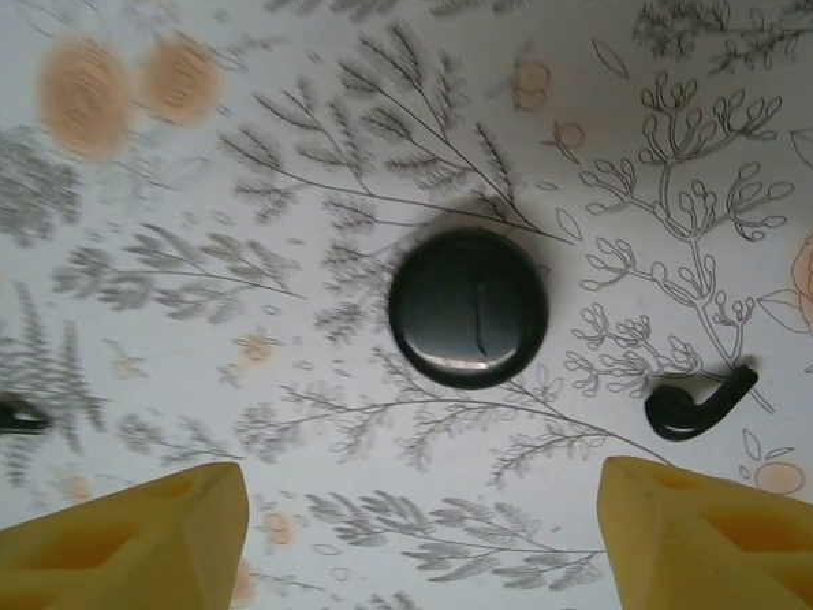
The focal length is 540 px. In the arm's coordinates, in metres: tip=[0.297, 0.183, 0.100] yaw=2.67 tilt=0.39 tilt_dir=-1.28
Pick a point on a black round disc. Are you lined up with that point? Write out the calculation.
Black round disc: pixel (467, 311)
Spot straight below the gripper: (482, 366)
Error right in the picture ≈ -0.004 m
Error up in the picture ≈ 0.017 m
Picture right, in the arm's axes = (cos(yaw), sin(yaw)) = (cos(2.67), sin(2.67)) = (-0.891, 0.454)
Picture up, in the arm's axes = (-sin(yaw), cos(yaw)) = (-0.454, -0.891)
Move = error right × picture right + error up × picture up = -0.004 × (-0.891, 0.454) + 0.017 × (-0.454, -0.891) = (-0.004, -0.017) m
New position = tip + move = (0.297, 0.183) + (-0.004, -0.017) = (0.293, 0.166) m
Length of the move = √((-0.004)² + (-0.017)²) = 0.017 m
Lined up (within 0.02 m)? 0.017 < 0.02, so yes
